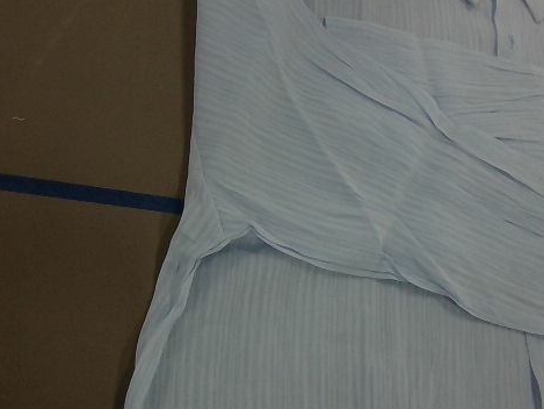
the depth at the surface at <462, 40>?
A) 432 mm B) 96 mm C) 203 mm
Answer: A)
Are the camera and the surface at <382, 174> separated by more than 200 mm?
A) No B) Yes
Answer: B)
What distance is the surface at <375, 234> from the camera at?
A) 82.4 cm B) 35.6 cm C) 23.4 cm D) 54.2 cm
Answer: B)
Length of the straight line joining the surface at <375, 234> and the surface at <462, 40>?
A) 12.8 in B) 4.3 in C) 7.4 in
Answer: C)
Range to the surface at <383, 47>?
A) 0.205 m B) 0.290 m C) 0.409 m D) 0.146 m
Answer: C)
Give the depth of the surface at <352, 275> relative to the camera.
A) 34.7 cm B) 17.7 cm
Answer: A)
